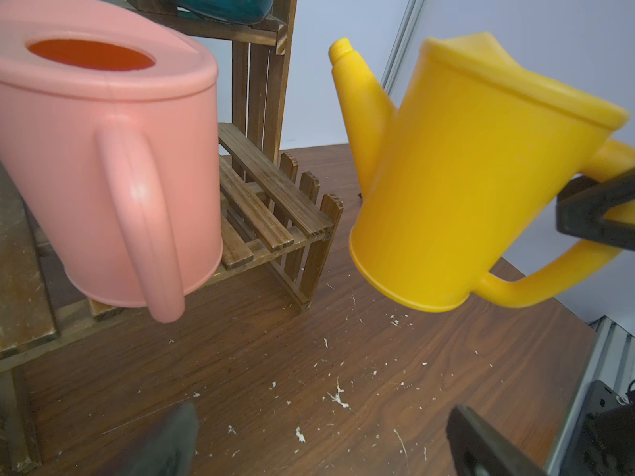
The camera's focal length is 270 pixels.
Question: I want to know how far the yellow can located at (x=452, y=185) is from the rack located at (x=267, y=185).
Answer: 196 mm.

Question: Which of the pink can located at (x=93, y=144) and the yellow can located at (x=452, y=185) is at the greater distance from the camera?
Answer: The yellow can.

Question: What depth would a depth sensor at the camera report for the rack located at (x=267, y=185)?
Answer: 284 mm.

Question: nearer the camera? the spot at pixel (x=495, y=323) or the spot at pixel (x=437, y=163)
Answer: The spot at pixel (x=437, y=163).

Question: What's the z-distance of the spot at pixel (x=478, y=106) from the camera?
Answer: 111 mm.

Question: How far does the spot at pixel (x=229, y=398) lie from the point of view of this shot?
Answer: 281 mm.

